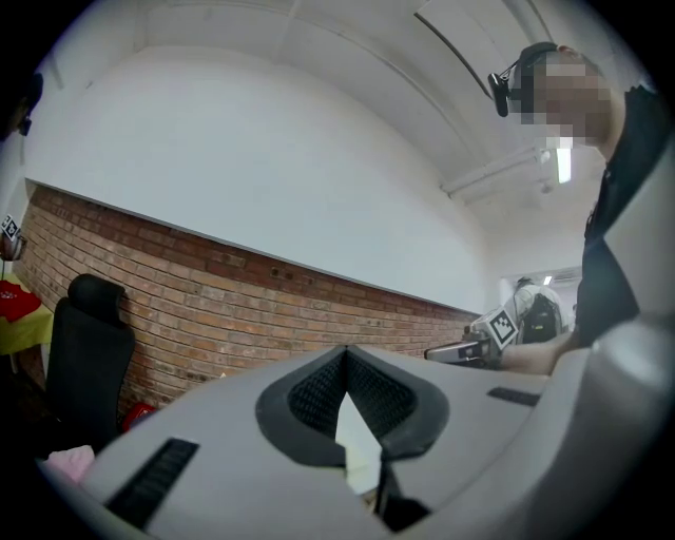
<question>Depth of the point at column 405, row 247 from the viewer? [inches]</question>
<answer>Roughly 43.8 in.</answer>
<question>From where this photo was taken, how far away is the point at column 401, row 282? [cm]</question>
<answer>Depth: 103.8 cm.</answer>
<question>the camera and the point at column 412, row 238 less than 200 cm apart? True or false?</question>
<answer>True.</answer>
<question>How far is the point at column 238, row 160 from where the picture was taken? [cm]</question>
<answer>About 59.7 cm.</answer>
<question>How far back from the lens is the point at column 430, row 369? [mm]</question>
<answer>The camera is 61 mm from the point at column 430, row 369.</answer>
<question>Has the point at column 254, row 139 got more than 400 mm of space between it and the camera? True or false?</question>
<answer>True.</answer>
